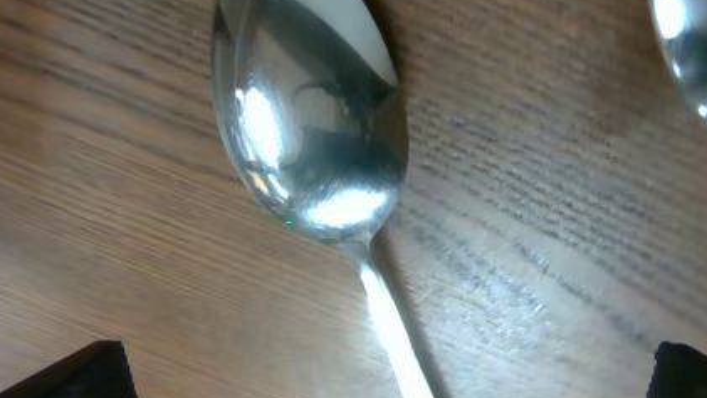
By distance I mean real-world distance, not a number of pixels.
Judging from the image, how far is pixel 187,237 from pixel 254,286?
0.9 in.
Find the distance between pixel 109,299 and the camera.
6.8 in.
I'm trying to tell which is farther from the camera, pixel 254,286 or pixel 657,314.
Pixel 254,286.
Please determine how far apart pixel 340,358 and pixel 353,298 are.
1.0 in.
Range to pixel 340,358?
6.5 in.
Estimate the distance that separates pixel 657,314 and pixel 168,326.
5.5 in.
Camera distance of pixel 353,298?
6.0 in.
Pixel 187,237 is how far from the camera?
6.0 in.
